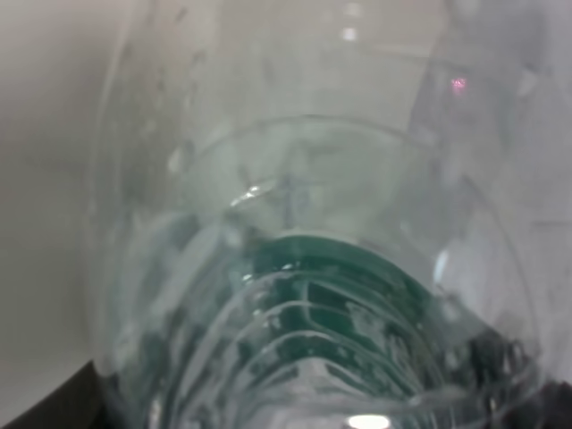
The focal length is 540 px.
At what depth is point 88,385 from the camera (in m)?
0.094

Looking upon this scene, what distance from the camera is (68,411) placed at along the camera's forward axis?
0.276ft

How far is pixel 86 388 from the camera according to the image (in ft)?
0.305

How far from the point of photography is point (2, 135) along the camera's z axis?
0.596 feet

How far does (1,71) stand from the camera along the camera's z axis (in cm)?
18.1

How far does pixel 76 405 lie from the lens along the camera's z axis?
88mm
